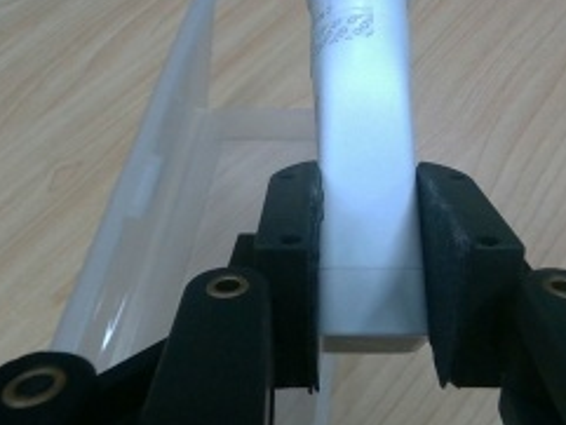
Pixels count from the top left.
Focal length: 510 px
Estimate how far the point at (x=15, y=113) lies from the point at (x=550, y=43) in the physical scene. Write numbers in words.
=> twenty-nine centimetres
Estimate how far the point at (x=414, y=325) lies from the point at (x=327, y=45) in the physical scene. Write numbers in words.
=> seven centimetres
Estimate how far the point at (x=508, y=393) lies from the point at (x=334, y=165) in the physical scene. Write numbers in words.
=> five centimetres
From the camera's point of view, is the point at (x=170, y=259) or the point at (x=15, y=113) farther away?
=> the point at (x=15, y=113)
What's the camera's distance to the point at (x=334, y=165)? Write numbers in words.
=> ten centimetres
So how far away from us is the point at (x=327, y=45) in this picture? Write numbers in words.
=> twelve centimetres
